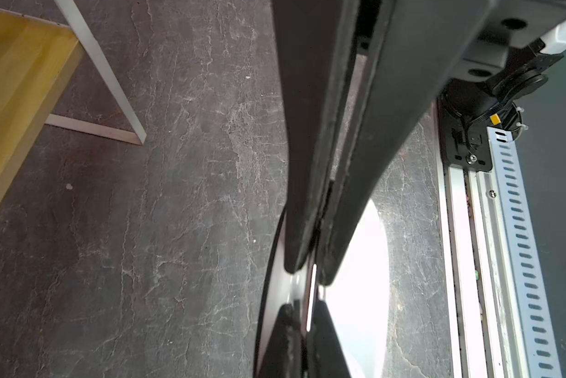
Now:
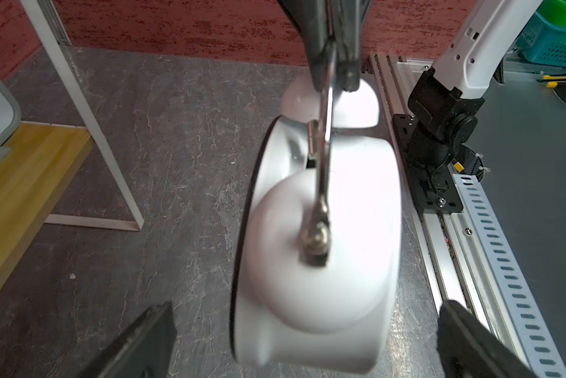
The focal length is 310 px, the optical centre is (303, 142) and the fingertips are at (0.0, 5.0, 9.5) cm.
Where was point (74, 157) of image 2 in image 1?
[60, 68]
